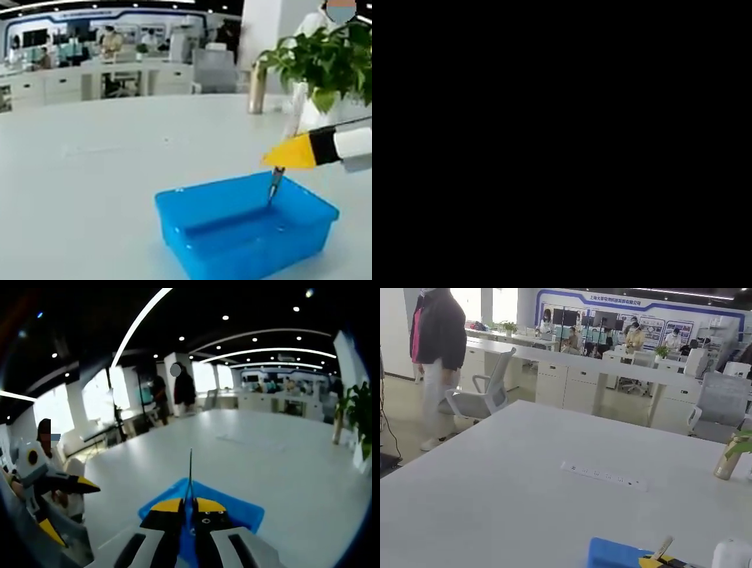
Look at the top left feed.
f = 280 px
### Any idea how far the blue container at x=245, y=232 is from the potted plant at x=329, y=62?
0.523 meters.

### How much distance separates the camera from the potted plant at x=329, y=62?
0.609 meters.

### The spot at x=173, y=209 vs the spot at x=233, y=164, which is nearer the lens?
The spot at x=173, y=209.

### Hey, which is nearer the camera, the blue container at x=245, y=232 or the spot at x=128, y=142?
The blue container at x=245, y=232.

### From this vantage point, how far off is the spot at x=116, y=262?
0.265 meters.

